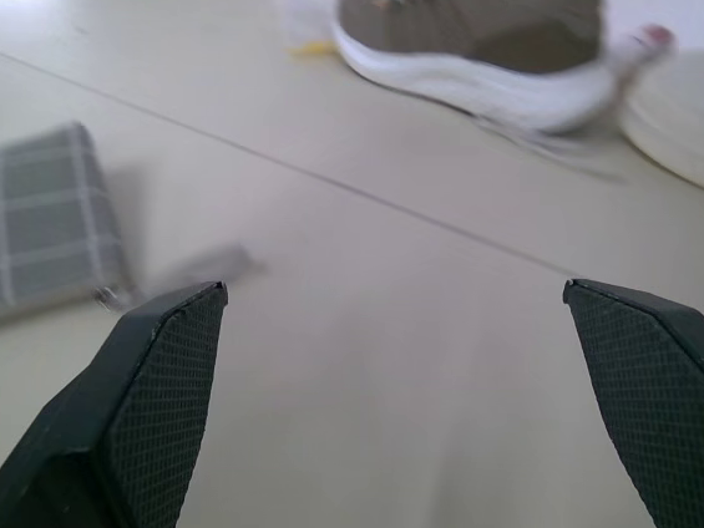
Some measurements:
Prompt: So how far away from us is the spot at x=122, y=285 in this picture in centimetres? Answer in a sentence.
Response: In this image, the depth of the spot at x=122, y=285 is roughly 23.8 centimetres.

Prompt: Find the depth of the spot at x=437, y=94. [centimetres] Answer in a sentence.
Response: The distance from the camera to the spot at x=437, y=94 comes out to 37.9 centimetres.

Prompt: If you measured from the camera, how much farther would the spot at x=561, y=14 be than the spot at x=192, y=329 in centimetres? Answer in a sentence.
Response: The spot at x=561, y=14 sits deeper in the scene than the spot at x=192, y=329, by 22.7 centimetres.

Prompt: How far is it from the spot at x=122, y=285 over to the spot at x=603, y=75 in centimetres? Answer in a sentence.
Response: The distance of the spot at x=122, y=285 from the spot at x=603, y=75 is about 31.6 centimetres.

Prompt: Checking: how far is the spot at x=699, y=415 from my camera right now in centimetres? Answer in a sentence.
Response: The camera sees the spot at x=699, y=415 at a depth of 6.4 centimetres.

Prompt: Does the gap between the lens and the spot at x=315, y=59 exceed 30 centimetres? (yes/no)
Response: yes

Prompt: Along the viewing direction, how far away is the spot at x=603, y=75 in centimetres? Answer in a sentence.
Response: The camera is separated from the spot at x=603, y=75 by 31.7 centimetres.

